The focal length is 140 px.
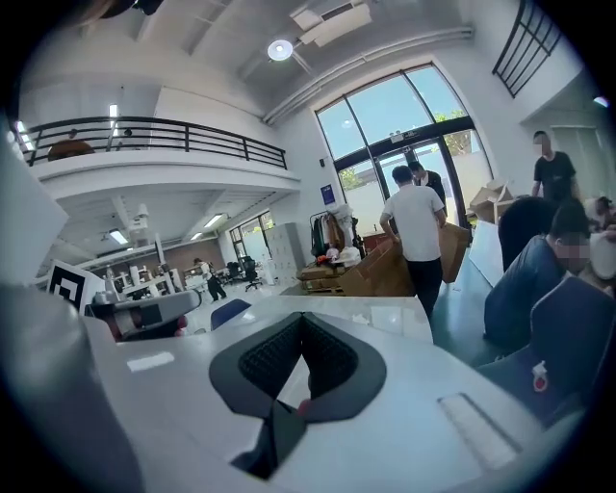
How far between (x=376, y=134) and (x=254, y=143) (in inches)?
111.99

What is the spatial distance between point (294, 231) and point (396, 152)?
3.191 metres

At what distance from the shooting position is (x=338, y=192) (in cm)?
328.1

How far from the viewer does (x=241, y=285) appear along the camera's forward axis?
5.555 meters

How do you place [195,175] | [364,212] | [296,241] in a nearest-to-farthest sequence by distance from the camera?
[195,175] < [364,212] < [296,241]

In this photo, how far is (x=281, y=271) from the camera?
4276mm

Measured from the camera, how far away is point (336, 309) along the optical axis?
0.778m

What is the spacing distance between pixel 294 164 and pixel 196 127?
8.175ft

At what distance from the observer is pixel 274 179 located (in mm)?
3053

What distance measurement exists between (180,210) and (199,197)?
0.730 meters

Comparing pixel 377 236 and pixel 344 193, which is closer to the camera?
pixel 377 236

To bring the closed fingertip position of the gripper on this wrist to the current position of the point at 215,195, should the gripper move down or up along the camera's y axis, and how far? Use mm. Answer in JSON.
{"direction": "up", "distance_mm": 1060}

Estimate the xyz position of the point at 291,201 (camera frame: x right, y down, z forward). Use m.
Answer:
(-0.428, -1.166, 4.039)

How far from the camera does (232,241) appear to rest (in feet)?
18.356

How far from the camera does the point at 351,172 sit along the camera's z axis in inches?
127.76

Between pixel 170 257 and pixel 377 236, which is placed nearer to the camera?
pixel 377 236

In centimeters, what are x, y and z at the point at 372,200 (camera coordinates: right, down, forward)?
(153.0, -97.8, 315.5)

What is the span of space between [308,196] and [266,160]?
1408mm

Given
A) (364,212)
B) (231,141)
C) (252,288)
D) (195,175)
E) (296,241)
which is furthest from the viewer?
(252,288)

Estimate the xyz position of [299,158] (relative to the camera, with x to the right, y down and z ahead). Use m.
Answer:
(-0.171, -2.257, 3.581)

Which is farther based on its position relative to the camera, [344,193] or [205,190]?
[344,193]

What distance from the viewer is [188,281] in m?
3.887

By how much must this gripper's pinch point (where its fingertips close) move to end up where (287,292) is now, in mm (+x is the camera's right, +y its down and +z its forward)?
(-470, 1198, 3448)

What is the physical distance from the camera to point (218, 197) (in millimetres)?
2704

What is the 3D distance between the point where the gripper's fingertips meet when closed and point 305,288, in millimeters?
2656

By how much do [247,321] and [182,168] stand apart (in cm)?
217.6

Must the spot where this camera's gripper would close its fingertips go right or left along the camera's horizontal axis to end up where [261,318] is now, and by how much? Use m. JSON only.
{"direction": "left", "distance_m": 0.288}
